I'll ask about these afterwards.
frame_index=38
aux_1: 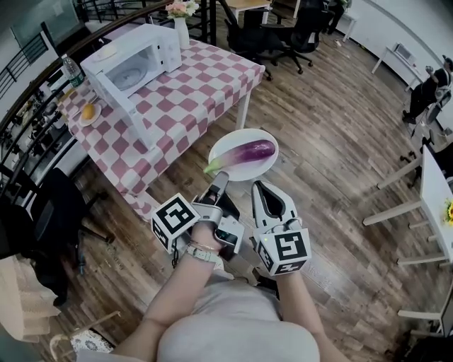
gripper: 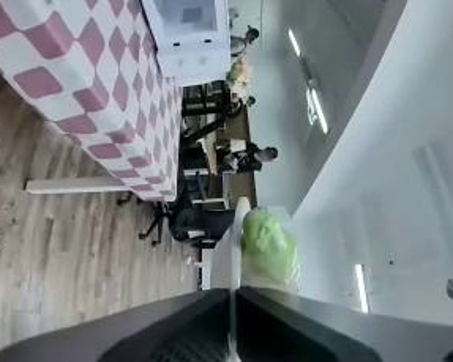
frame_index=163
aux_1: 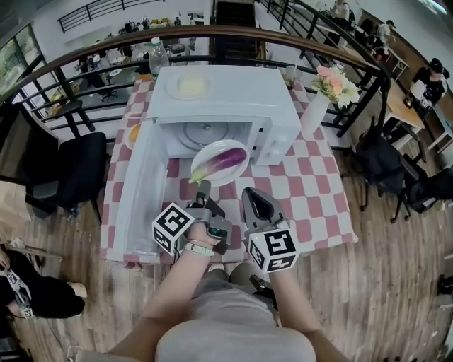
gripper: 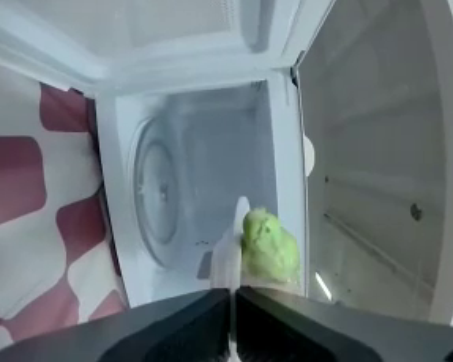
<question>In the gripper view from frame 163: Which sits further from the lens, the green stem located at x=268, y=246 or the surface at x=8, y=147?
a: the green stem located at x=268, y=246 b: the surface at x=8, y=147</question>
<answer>b</answer>
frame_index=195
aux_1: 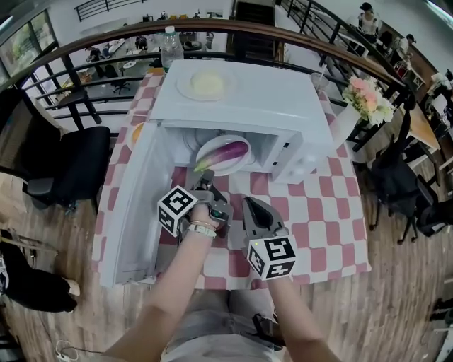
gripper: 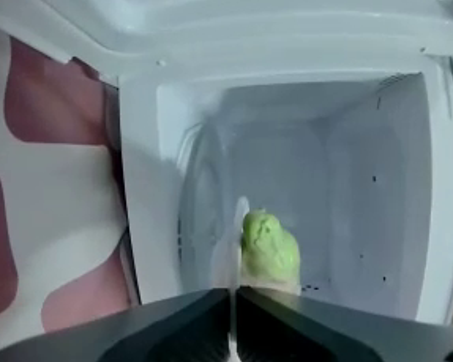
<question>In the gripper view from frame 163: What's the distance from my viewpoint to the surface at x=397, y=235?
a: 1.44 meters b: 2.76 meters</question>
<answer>b</answer>
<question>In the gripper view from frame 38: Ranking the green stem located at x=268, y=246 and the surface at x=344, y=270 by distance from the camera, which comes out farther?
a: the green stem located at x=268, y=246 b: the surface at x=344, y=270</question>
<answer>b</answer>
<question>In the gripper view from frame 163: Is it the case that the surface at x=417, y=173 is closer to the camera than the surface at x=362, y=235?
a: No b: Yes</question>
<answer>b</answer>
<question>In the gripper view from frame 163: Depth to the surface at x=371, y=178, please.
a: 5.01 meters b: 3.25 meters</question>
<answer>b</answer>
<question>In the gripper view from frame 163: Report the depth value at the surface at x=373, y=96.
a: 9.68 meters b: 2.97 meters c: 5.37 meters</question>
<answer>b</answer>
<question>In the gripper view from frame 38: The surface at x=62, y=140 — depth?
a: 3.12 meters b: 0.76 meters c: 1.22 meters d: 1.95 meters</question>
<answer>c</answer>
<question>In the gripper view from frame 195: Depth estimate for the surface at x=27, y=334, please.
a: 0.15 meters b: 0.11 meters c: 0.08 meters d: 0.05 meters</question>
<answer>c</answer>
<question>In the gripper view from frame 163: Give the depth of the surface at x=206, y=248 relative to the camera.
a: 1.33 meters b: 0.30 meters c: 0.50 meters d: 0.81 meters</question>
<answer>c</answer>
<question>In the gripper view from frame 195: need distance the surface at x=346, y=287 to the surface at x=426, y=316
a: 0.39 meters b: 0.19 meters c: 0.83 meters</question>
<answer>b</answer>
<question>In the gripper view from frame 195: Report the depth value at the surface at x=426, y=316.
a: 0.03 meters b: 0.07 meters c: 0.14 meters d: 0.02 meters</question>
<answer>c</answer>
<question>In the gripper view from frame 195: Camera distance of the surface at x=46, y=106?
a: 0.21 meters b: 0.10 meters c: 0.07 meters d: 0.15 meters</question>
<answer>b</answer>
